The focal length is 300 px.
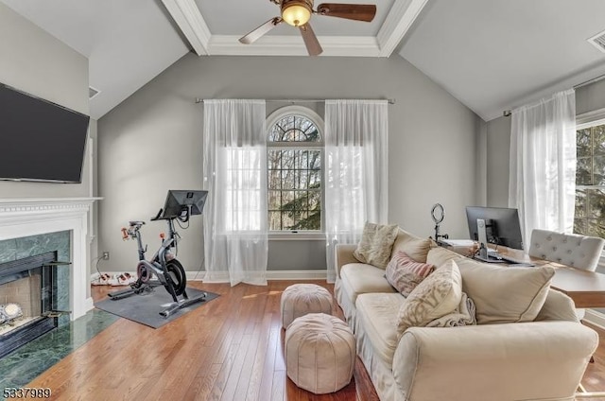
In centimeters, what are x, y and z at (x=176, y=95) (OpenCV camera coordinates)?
(-188, -156, 446)

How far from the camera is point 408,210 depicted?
15.2ft

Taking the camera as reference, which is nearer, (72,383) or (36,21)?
(72,383)

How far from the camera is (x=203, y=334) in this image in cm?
285

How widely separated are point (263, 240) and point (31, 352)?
8.58ft

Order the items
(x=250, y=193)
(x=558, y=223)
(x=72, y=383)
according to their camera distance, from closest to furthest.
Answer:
1. (x=72, y=383)
2. (x=558, y=223)
3. (x=250, y=193)

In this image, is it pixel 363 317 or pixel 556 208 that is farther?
pixel 556 208

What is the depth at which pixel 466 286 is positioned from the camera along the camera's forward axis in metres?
1.81

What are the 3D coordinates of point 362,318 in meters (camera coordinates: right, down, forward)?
(0.46, 0.90, 2.28)

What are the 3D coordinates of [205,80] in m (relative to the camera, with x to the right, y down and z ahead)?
(-1.45, -1.79, 4.47)

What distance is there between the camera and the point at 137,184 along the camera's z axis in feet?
14.7

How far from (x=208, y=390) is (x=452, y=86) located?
473cm

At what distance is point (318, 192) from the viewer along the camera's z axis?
4.68 meters

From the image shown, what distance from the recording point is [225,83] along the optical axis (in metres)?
4.48

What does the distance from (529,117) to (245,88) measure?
3.80m

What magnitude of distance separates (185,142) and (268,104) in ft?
4.51

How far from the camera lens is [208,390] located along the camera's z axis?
206 cm

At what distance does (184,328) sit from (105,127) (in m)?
3.29

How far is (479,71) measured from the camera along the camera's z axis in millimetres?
3828

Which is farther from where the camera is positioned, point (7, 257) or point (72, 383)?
point (7, 257)

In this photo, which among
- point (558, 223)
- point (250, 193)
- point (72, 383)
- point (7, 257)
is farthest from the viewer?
point (250, 193)

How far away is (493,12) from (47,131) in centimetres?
444

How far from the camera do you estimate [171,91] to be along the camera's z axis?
175 inches
